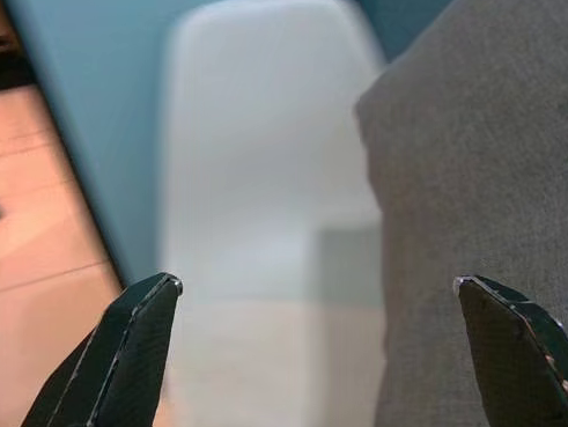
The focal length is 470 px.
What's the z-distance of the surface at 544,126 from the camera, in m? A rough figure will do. 0.20 m
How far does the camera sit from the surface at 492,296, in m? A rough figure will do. 0.10 m
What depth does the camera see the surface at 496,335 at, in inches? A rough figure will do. 4 in
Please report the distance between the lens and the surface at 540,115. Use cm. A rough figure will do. 20 cm
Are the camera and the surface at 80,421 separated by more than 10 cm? No
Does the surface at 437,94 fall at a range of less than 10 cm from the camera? No
